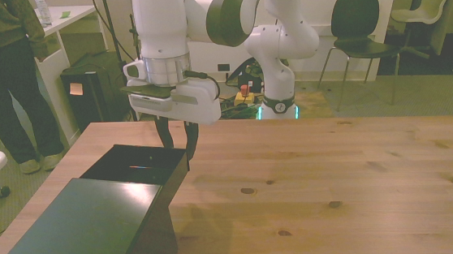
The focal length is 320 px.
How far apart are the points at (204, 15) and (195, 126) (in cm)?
19.8
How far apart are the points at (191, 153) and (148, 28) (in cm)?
25.1
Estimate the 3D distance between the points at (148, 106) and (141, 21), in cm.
17.4
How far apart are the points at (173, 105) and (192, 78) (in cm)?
6.9
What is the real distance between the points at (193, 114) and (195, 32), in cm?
14.9
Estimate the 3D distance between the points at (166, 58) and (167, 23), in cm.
5.6
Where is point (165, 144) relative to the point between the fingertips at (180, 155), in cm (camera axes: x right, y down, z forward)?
-3.2, -2.4, -0.6
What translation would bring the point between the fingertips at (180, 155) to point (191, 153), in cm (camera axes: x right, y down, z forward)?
2.7, -0.5, -3.4
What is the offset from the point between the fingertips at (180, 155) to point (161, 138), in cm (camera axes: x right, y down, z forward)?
-3.7, -3.6, -1.4
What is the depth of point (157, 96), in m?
0.612
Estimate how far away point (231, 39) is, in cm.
55.6
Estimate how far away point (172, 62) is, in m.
0.546
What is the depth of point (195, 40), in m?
0.604
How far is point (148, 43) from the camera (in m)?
0.535
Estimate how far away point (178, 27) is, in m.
0.528
